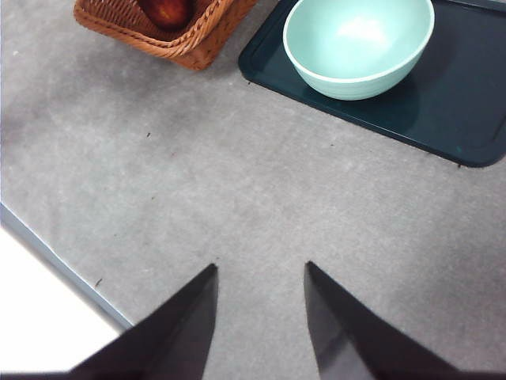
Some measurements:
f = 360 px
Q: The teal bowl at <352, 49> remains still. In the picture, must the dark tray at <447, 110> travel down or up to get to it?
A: up
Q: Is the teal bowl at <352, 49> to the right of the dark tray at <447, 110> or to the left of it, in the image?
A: left
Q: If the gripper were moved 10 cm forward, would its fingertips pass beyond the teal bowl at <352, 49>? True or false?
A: false
